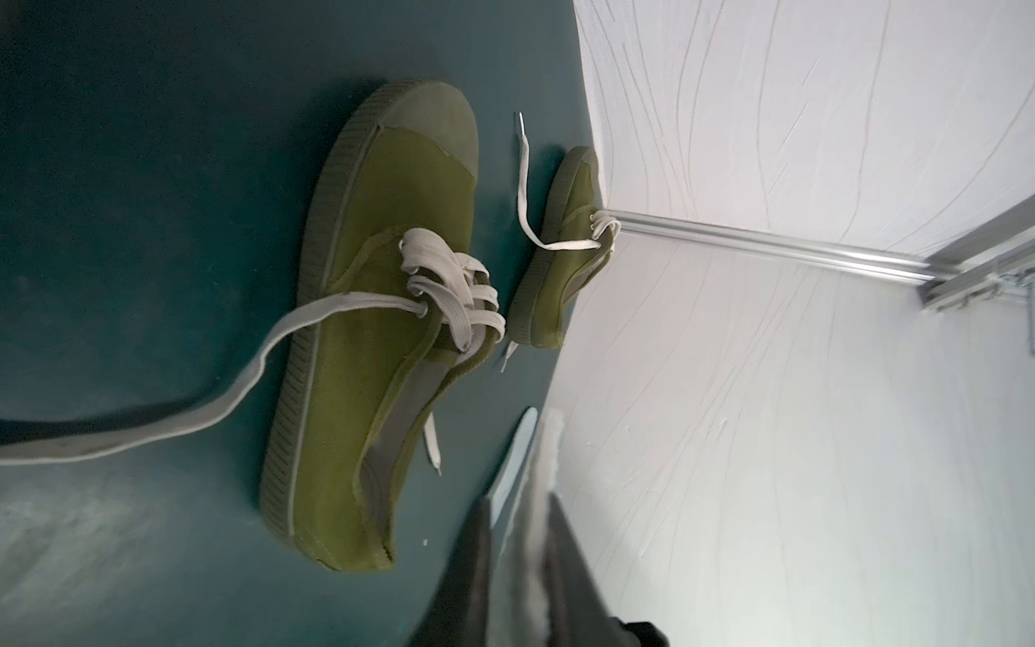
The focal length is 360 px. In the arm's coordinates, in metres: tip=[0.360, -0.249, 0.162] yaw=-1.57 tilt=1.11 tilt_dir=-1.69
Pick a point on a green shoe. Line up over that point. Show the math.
Green shoe: pixel (580, 227)
Where the gripper would land: (196, 351)
Gap right in the image ≈ 0.341 m
Gap up in the image ≈ -0.054 m (as if seen from straight overhead; perspective puts the point's pixel above the landing spot)
Image right, in the arm's axes = (cos(yaw), sin(yaw)) = (cos(-1.57), sin(-1.57)) = (0.001, -1.000)
Image up, in the arm's axes = (-sin(yaw), cos(yaw)) = (1.000, 0.001)
Move = gap right · image right + gap up · image up = 0.341 · (0.001, -1.000) + (-0.054) · (1.000, 0.001) = (-0.054, -0.341) m
New position = tip + move = (0.360, -0.249) + (-0.054, -0.341) = (0.306, -0.590) m
Distance to move = √((-0.054)² + (-0.341)²) = 0.345 m
Lined up before moving (within 0.02 m)? 0.345 ≥ 0.02, so no
